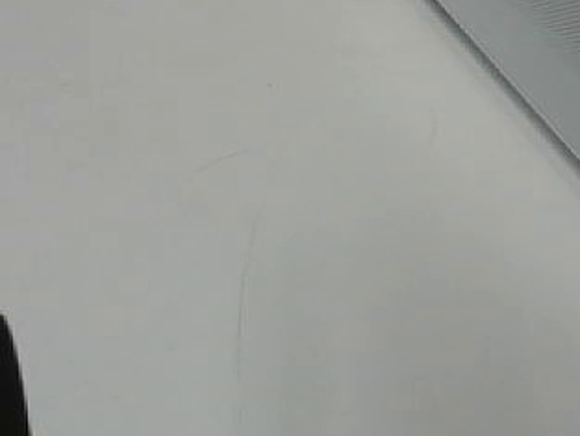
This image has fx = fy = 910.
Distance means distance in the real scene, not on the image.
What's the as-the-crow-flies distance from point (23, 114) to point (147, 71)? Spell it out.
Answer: seven centimetres
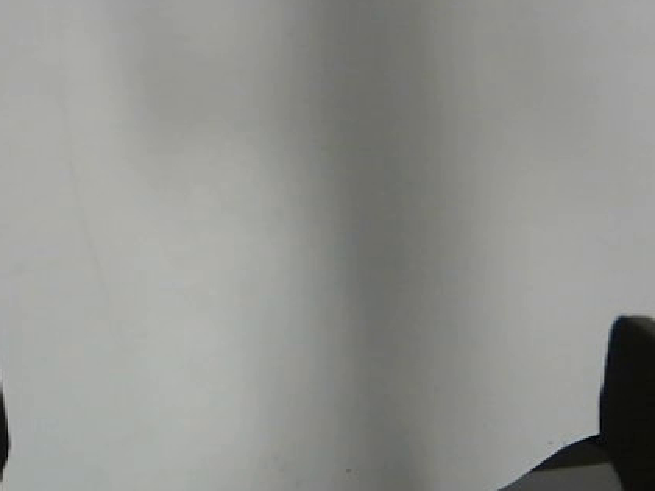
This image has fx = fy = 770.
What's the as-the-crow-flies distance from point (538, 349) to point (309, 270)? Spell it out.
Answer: ten centimetres
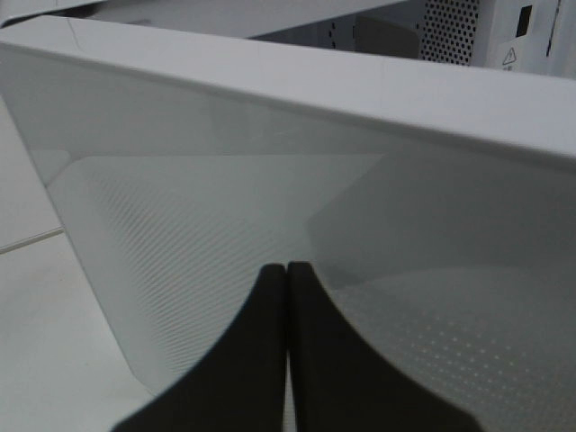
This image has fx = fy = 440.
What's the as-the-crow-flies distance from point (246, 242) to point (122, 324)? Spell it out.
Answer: sixteen centimetres
